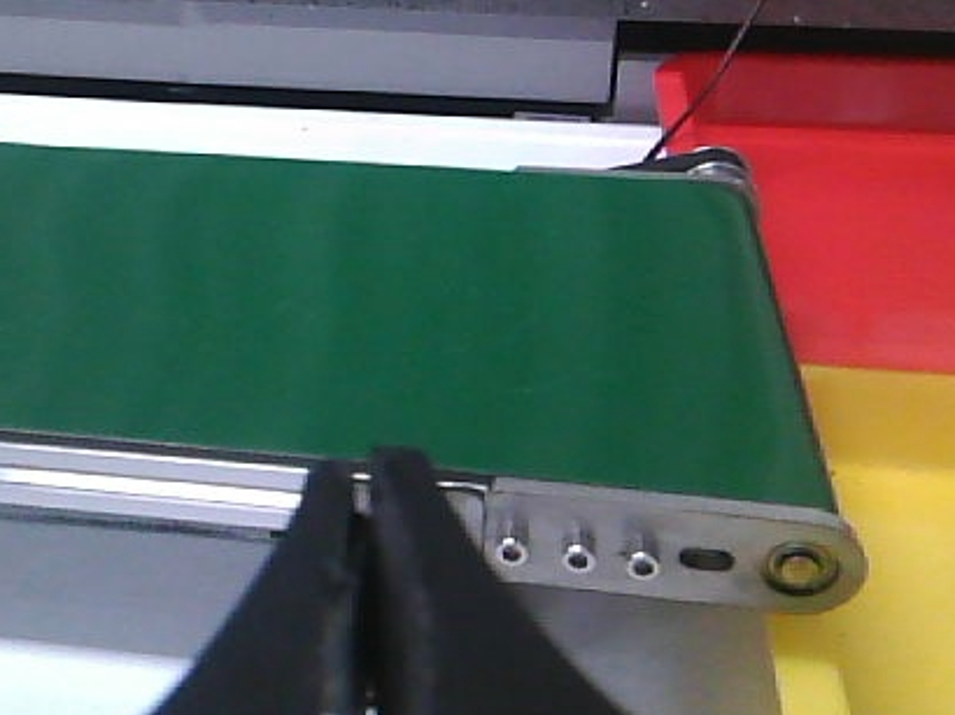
lateral and vertical end effector move to the yellow tray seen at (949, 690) (inches):
6 to the right, then 5 down
camera range to the yellow tray (inches):
11
